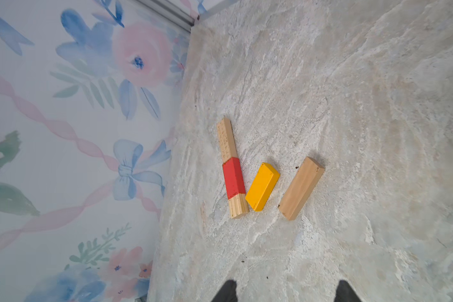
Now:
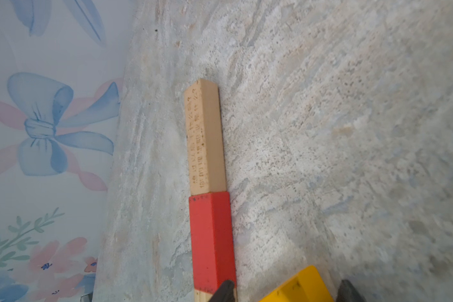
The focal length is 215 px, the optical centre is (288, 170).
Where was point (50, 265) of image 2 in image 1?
[119, 267]
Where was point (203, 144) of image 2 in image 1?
[226, 141]
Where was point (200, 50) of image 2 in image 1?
[220, 109]
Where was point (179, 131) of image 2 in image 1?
[213, 145]
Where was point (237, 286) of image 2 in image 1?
[245, 193]
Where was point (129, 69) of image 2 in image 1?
[178, 129]
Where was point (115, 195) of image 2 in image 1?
[169, 202]
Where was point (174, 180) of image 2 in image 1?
[211, 168]
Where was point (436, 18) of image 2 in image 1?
[287, 85]
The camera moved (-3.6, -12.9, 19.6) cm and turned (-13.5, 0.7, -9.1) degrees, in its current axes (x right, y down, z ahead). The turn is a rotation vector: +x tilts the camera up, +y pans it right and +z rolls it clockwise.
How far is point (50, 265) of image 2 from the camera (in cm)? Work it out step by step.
Same point in image 1: (119, 267)
Lens distortion: small, but non-square pixels can throw off triangulation
Estimated depth: about 38.1 cm
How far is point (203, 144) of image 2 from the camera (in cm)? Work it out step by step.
Same point in image 1: (226, 141)
Lens distortion: small
Corrected for the turn = (226, 141) rotated by (13.5, -0.7, 9.1) degrees = (229, 76)
Disparity in y = 76 - 144 = -68 px
Pixels from centre = 76 - 170 = -94 px
Depth = (focal length * move down - pixels from centre * move ahead) / disparity = (215 * (-12.9) - (-94) * 19.6) / (-68) = (-2773.5 - (-1842.4)) / (-68) = -931.1 / (-68) = 13.7 cm
